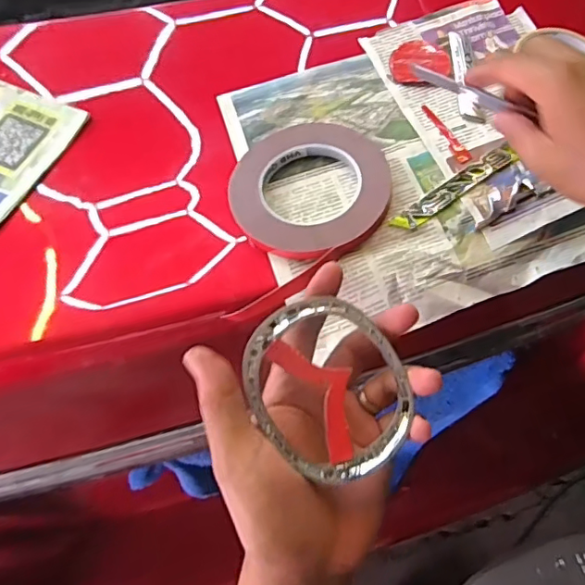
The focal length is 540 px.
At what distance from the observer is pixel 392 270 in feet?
1.312

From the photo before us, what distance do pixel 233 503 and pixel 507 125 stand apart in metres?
0.281

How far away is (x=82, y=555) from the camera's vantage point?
896 millimetres

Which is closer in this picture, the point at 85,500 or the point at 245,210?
the point at 245,210

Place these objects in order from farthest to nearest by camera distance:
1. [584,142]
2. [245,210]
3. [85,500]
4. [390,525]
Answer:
[390,525] → [85,500] → [245,210] → [584,142]

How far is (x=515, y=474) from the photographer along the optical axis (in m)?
1.292

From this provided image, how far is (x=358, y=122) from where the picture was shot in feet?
1.540

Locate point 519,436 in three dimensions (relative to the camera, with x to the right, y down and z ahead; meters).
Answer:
(0.563, 0.349, 1.266)

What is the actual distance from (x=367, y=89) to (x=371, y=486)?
1.110ft

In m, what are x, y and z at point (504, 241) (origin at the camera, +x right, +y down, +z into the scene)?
(0.170, -0.040, 0.398)

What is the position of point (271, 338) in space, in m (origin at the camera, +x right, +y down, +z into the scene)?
(-0.006, 0.024, 0.329)

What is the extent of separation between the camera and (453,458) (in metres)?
1.357

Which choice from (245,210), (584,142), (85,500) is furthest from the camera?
(85,500)

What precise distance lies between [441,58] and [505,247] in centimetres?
20.6

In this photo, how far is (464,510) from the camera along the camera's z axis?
1357 mm

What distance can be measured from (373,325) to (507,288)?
133 mm

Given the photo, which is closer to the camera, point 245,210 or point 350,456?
point 350,456

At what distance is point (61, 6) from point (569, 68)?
520 millimetres

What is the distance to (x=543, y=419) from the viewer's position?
4.019 feet

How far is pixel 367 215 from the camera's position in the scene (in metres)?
0.414

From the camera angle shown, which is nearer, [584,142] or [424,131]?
[584,142]

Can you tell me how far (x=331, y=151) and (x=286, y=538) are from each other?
290mm

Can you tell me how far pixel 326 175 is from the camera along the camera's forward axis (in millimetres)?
451
